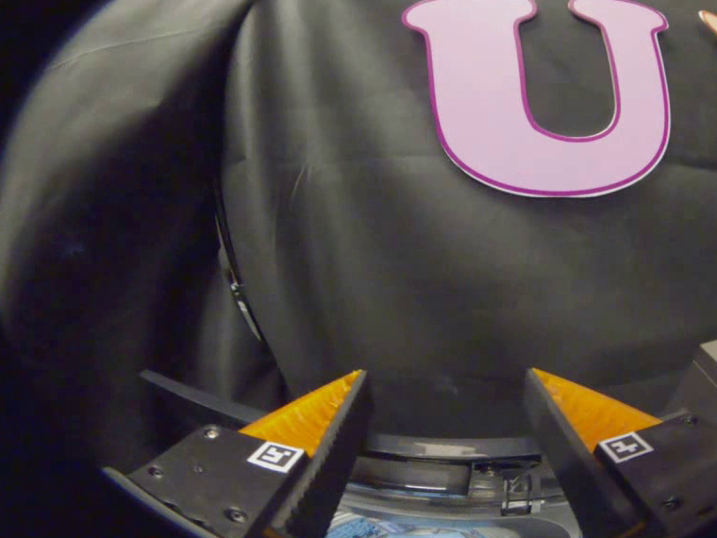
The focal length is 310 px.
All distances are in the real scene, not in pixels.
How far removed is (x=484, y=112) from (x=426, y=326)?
25.1 cm

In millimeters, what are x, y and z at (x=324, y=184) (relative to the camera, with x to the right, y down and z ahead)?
(-38, -96, 302)

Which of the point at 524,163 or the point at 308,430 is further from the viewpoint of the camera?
the point at 524,163

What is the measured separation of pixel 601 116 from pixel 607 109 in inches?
0.47

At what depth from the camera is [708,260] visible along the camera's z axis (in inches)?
6.70

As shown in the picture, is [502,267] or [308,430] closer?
[308,430]

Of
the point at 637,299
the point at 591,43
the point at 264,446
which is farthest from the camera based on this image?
the point at 637,299

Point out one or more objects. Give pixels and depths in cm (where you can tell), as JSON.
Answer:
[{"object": "washing machine", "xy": [461, 468]}, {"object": "dark bar", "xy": [192, 397]}, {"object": "black cloth wall", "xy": [367, 214], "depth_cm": 29.8}]

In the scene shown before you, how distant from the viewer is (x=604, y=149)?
0.602 feet

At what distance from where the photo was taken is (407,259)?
302mm

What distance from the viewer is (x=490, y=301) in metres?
0.287

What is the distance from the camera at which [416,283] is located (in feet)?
1.014

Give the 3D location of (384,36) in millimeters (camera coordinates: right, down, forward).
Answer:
(2, -250, 214)

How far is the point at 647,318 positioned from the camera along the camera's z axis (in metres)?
0.224

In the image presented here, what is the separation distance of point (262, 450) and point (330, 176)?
10.82 inches

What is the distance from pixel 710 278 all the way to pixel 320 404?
0.413 metres

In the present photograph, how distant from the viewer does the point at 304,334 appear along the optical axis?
380mm

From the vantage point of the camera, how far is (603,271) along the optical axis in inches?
9.02
